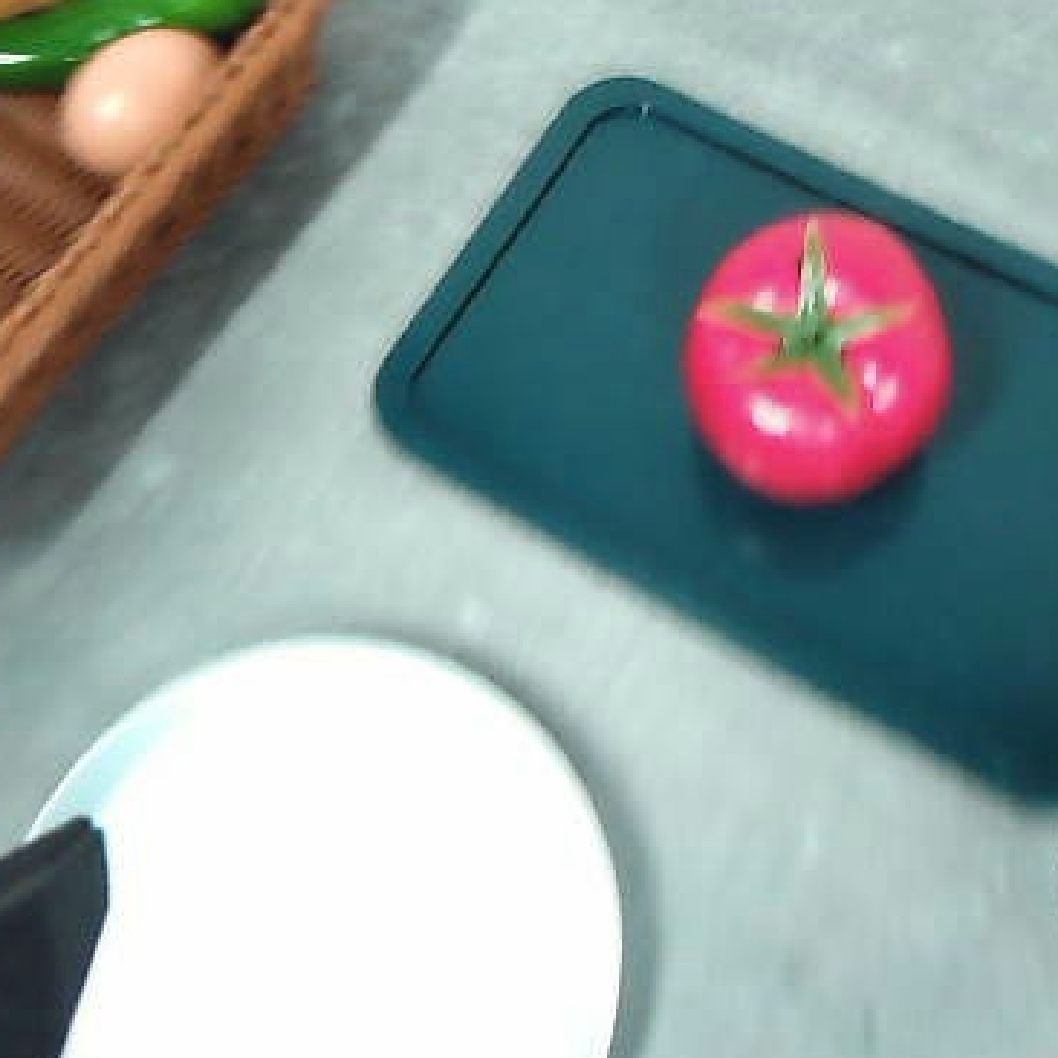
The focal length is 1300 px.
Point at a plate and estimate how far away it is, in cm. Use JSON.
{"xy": [342, 1030], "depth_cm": 38.0}
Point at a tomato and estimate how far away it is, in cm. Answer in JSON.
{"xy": [816, 342], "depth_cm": 35.7}
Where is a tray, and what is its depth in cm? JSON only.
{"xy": [1010, 602], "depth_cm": 39.5}
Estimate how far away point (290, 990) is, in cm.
38.5
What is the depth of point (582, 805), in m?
0.378
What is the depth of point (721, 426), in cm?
37.3
